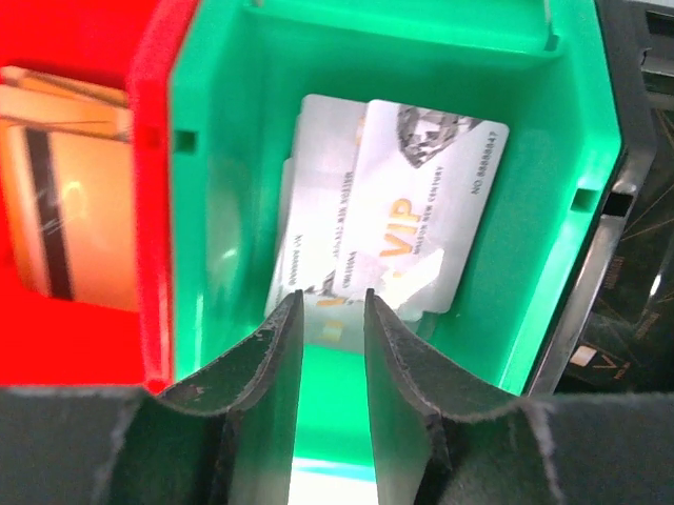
Prompt: Depth estimate for the card near (x=428, y=158), please. (in centimetres) Round it.
Response: 17

Prompt: Say whether the card near (x=428, y=158) is left of the gripper. True or false?
Response: False.

